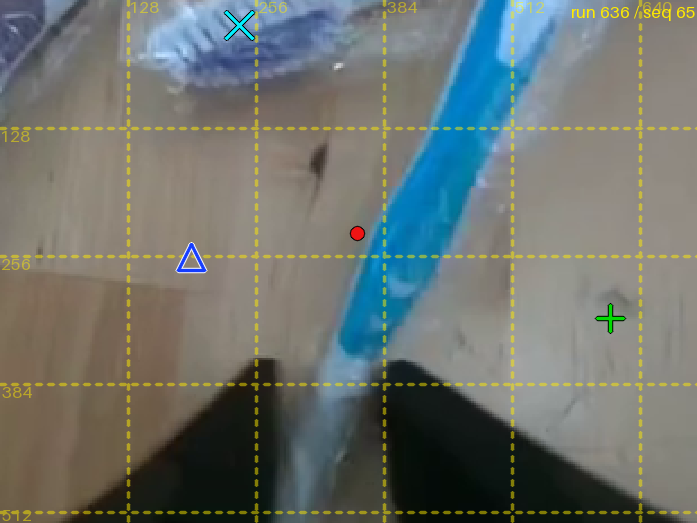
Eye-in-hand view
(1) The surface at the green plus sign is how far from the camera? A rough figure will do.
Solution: Roughly 4 in
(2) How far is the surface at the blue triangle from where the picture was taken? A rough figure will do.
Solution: Roughly 4 in
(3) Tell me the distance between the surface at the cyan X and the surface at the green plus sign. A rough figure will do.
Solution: Roughly 3 in
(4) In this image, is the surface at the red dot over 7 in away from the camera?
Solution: No
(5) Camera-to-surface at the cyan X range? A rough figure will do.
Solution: Roughly 4 in
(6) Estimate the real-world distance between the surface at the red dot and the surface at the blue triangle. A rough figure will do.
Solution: Roughly 1 in
